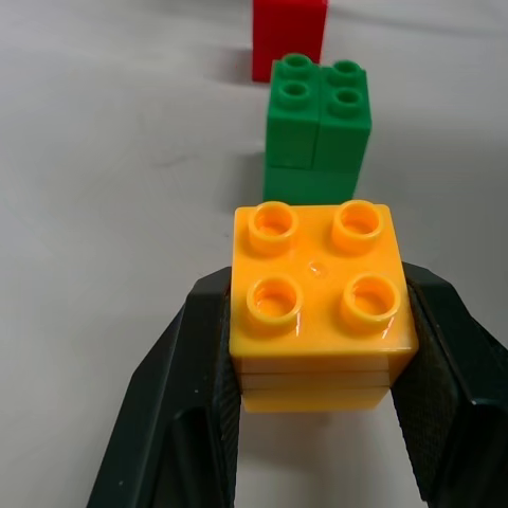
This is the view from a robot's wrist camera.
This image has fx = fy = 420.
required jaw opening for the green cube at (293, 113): 15 millimeters
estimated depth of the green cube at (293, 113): 119 millimeters
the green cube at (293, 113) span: 37 millimeters
